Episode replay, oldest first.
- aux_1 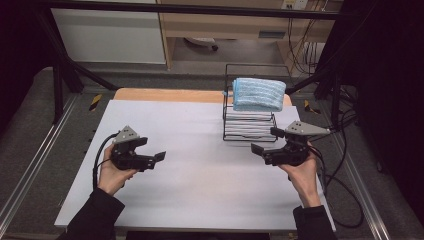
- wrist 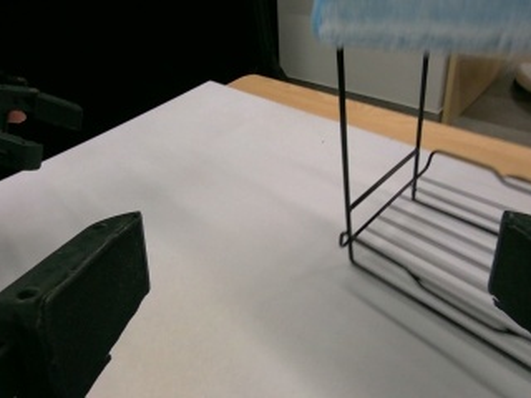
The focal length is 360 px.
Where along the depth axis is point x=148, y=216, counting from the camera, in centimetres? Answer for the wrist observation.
43 centimeters.
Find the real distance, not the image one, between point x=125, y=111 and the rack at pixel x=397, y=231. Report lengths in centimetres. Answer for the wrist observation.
131 centimeters.
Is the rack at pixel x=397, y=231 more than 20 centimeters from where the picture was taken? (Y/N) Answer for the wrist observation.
Y.
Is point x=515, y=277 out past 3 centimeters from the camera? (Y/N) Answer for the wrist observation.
Y.
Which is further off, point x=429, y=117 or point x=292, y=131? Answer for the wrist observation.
Point x=429, y=117.
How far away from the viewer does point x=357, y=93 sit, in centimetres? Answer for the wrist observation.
168 centimeters.
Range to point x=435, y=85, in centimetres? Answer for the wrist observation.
145 centimeters.
